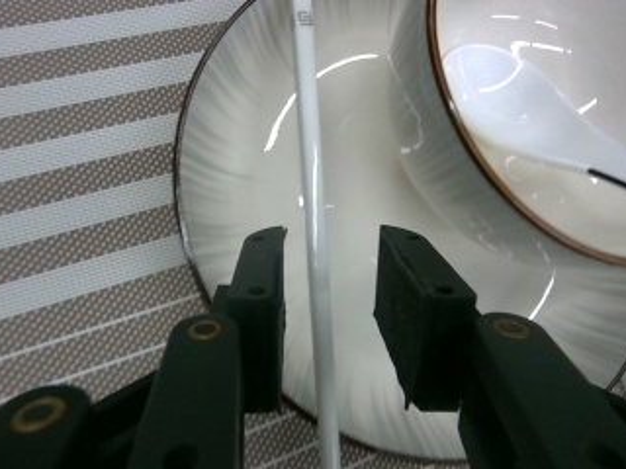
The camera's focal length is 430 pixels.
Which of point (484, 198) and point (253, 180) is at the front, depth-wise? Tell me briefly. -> That's point (484, 198).
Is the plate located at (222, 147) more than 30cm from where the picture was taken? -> no
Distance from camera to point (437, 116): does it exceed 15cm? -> no
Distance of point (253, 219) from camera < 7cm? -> no
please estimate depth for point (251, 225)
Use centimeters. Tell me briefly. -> I'd estimate 15.0cm.
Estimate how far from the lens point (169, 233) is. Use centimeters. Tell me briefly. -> It's roughly 15.2cm from the lens.
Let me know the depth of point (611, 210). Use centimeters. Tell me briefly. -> 13.9cm from the camera.
